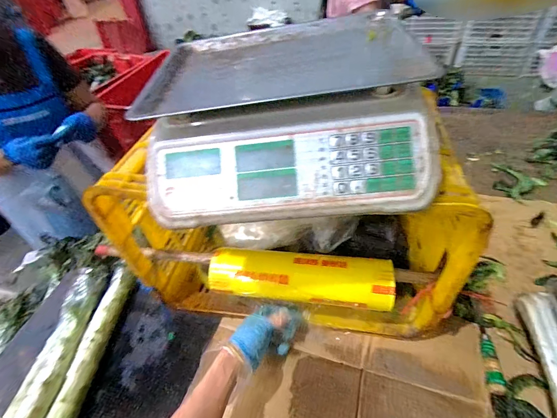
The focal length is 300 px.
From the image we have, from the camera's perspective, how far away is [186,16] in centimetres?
237.0

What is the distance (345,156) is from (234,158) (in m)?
0.12

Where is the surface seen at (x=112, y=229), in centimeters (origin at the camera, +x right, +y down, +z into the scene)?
(-25.1, 3.1, 45.8)

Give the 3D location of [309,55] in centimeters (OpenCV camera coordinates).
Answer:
(4.0, -20.1, 39.7)

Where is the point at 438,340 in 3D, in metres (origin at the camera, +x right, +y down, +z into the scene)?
(0.296, 0.244, 0.560)

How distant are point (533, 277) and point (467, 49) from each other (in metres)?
2.20

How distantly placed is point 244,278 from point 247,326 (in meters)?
0.08

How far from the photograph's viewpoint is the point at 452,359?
53.6 centimetres

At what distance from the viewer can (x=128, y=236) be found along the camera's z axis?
0.49 metres

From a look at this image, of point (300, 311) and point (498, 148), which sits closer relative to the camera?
point (300, 311)

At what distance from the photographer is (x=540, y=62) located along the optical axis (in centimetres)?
189.6

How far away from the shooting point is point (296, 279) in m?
0.51

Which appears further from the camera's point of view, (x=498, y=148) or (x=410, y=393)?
(x=498, y=148)

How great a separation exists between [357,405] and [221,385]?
243mm

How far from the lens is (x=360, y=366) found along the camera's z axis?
556mm

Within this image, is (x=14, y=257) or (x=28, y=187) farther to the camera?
(x=14, y=257)

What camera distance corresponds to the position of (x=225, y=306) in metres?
0.64

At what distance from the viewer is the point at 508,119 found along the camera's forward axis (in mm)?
959

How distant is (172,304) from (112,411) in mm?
196

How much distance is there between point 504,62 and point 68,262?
2705 mm

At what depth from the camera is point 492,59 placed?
2.12m

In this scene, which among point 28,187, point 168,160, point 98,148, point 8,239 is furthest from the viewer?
point 8,239

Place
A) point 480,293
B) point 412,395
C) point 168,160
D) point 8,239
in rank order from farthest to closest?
point 8,239, point 480,293, point 412,395, point 168,160
